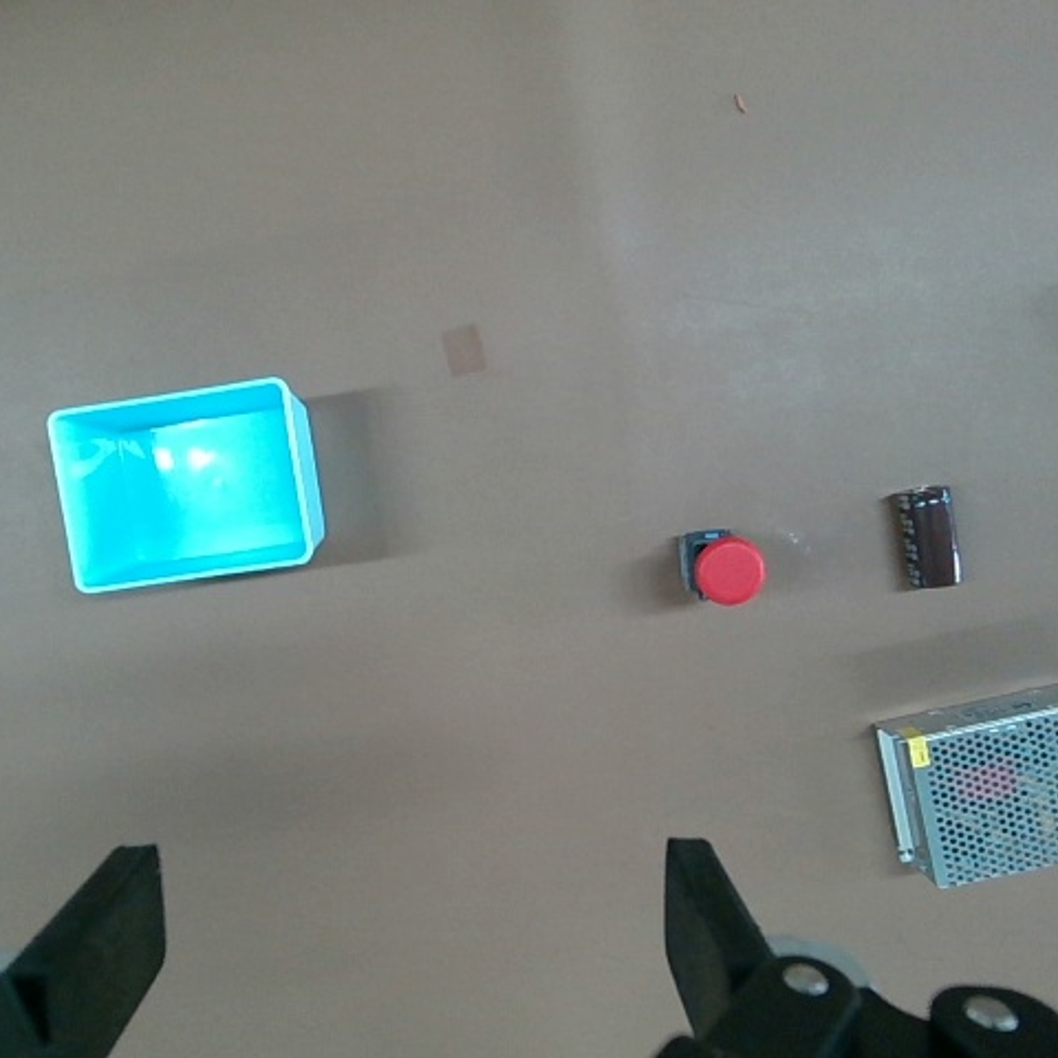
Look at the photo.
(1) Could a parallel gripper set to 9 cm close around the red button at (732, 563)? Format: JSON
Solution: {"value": true}
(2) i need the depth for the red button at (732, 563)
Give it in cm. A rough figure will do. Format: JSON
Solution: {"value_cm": 48}
